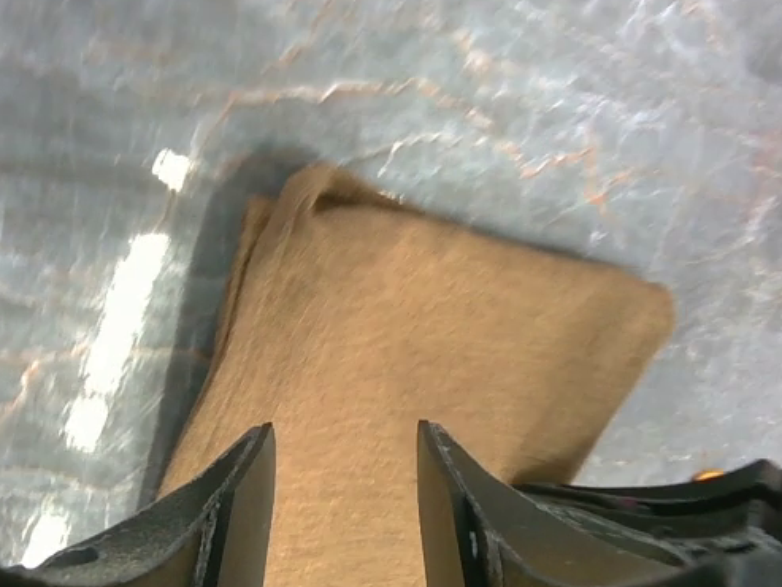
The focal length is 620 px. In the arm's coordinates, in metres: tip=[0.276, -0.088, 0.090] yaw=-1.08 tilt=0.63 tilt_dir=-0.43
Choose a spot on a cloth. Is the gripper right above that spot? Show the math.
Cloth: at (376, 316)
Spot straight below the gripper: (234, 322)
Gap right in the picture ~ 0.057 m
Gap up in the picture ~ -0.012 m
Picture right, in the arm's axes = (cos(yaw), sin(yaw)) = (cos(-1.08), sin(-1.08)) = (0.471, -0.882)
Picture up, in the arm's axes = (-sin(yaw), cos(yaw)) = (0.882, 0.471)
Move = gap right * picture right + gap up * picture up = 0.057 * (0.471, -0.882) + (-0.012) * (0.882, 0.471) = (0.016, -0.056) m
New position = tip + move = (0.276, -0.088) + (0.016, -0.056) = (0.292, -0.144) m
Length of the move = sqrt(0.016**2 + (-0.056)**2) = 0.058 m
Lined up (within 0.02 m)? 0.058 >= 0.02, so no
